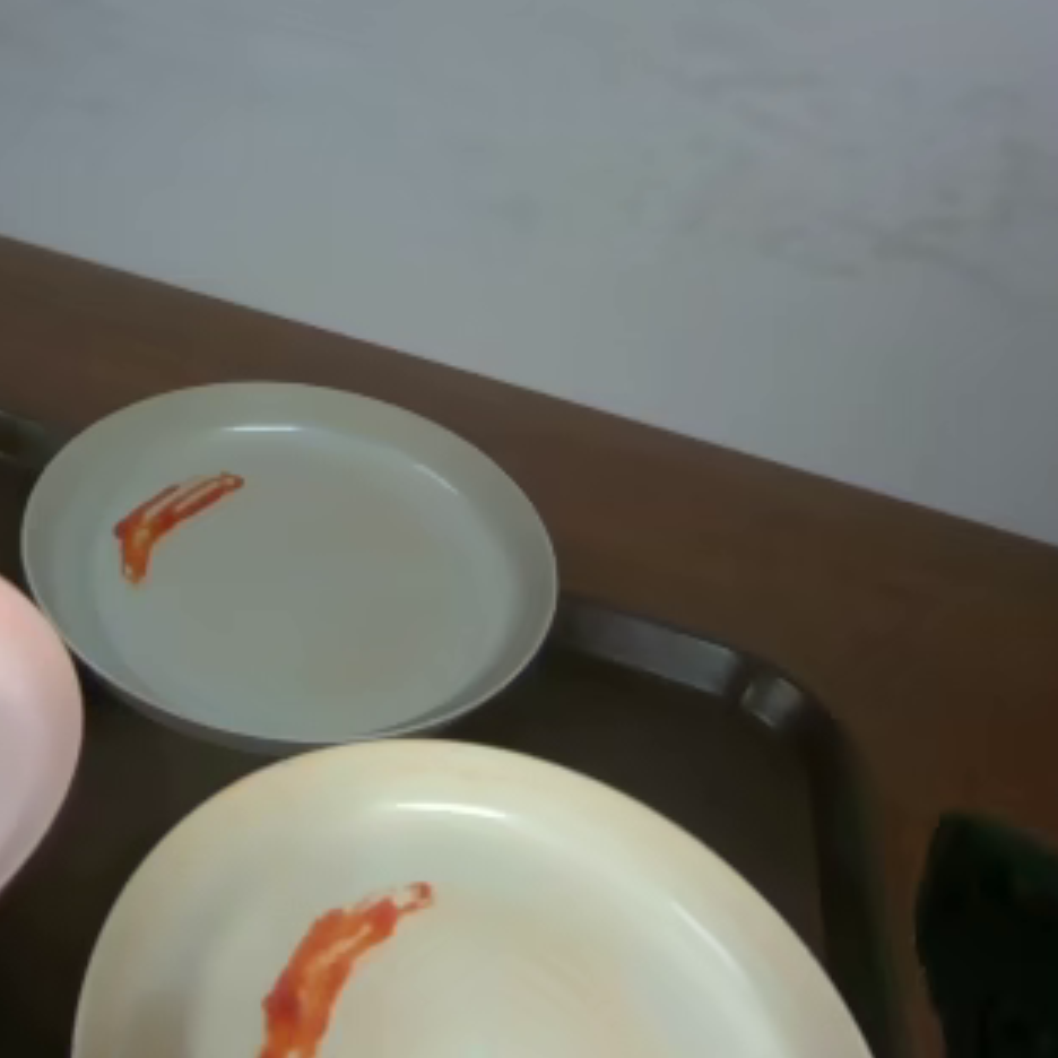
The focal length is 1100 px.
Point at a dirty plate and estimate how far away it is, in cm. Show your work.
Position in the image: (286, 557)
Edges: (25, 566), (554, 566)
Span in pixels = 554 − 25 = 529 px
Actual span ≈ 18.8 cm
Depth = focal length × actual span ÷ span in pixels = 1100 × 18.8 ÷ 529 = 39.1 cm
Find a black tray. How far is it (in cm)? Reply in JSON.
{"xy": [642, 703], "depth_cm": 40.1}
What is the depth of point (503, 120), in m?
0.58
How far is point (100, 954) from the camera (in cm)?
25.1
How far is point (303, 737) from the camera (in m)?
0.34
